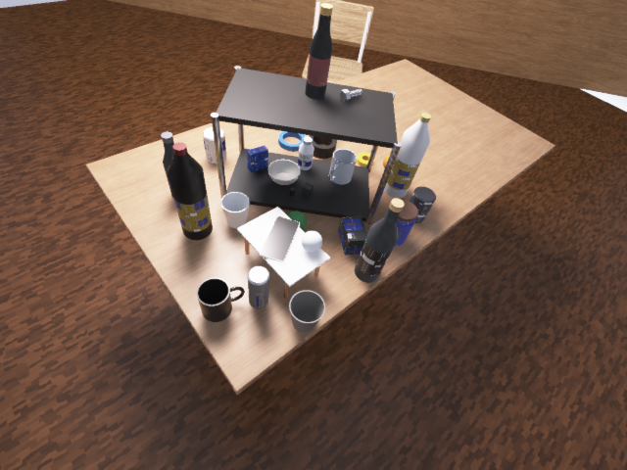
estimated depth of the mug at (341, 169) = 119.2 cm
relative depth pixel (57, 262) wrt pixel (270, 269) = 87.1 cm
3D distance between pixel (334, 254) and the mug at (341, 169) = 31.0 cm
the bottle at (378, 244) distance from lens = 87.8 cm
the box at (257, 159) distance from viewpoint = 119.4 cm
